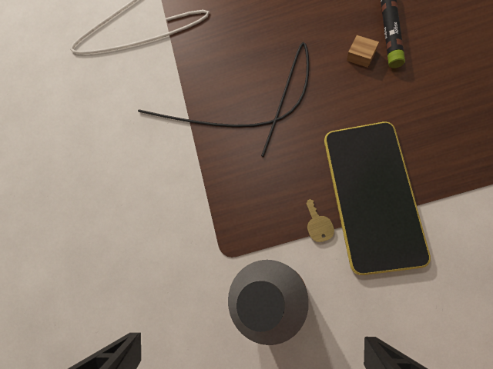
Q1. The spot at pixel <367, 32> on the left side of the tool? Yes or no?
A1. No.

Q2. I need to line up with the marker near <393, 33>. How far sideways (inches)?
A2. Measured left/right from the fingertips, the marker near <393, 33> sits 6.4 in right.

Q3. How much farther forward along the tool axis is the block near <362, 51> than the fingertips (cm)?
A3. Moving straight along its axis, the tool tip reaches the level of the block near <362, 51> after 28.8 cm.

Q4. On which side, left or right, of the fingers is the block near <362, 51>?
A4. Relative to the gripper, the block near <362, 51> is on the right.

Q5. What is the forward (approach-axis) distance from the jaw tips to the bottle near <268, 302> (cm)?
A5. Projected onto the approach axis, the distance from the fingertips to the bottle near <268, 302> comes to 8.9 cm.

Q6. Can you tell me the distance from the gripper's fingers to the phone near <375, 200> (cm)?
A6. Measured at the fingertips, my distance to the phone near <375, 200> is 27.1 cm.

